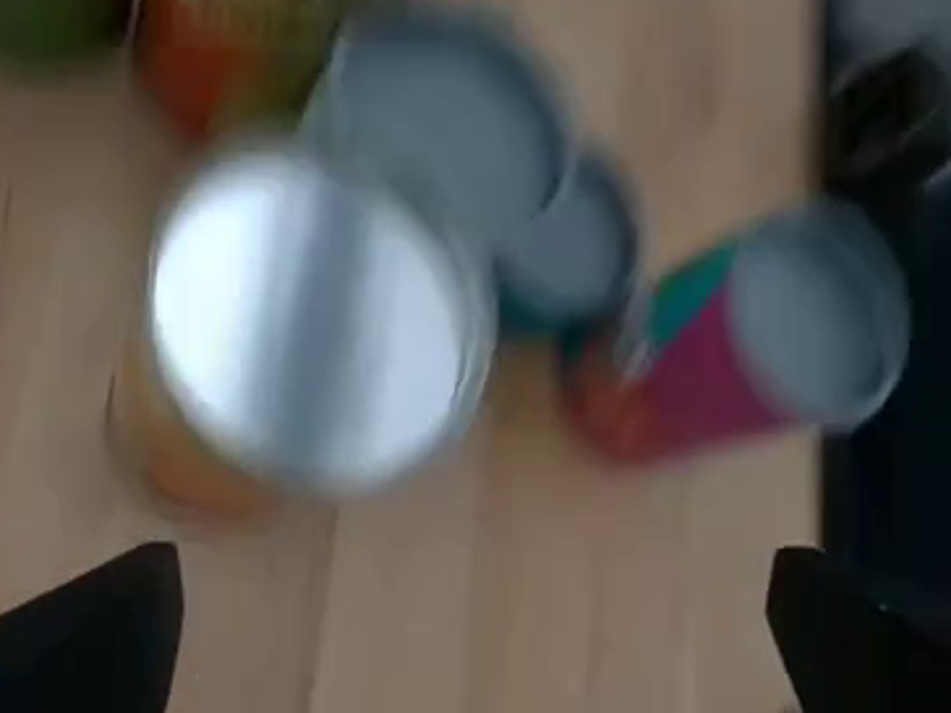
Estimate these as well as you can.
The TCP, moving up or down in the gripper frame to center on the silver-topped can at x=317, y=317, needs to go 23 mm up.
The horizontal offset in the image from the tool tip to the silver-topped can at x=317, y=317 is 28 mm to the left.
